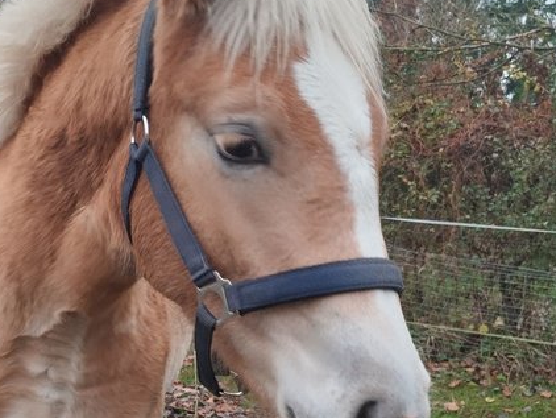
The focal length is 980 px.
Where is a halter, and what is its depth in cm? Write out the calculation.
Location: (195, 253)
Opposite edges: (136, 57), (285, 303)
Size in the image = sqrt((285 - 136)^2 + (303 - 57)^2) = 288 px
True size: about 28.0 cm
Distance from the camera = focal length * true size / size in the image = 980 * 28.0 / 288 = 95.3 cm
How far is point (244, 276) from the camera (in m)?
0.959
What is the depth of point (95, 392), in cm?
123.3
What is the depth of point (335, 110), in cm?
92.9
